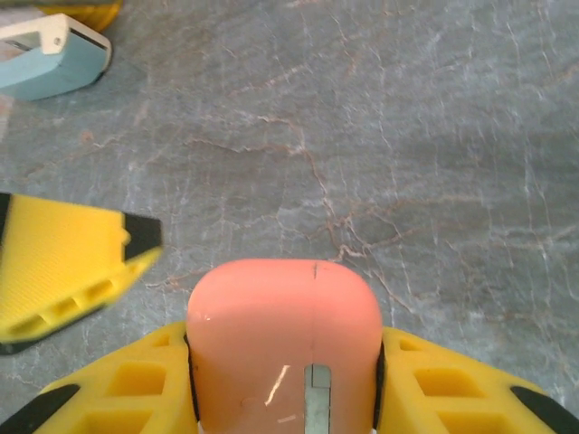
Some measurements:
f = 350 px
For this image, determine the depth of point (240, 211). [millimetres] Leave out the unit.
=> 223
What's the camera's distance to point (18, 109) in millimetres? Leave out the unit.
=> 402
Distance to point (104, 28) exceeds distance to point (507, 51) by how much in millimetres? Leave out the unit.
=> 176
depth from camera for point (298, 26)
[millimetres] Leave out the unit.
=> 226
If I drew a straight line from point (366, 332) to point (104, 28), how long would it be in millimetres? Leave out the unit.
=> 392
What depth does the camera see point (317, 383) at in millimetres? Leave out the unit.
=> 71
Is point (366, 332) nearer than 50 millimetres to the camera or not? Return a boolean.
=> false
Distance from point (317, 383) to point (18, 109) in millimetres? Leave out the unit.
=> 486
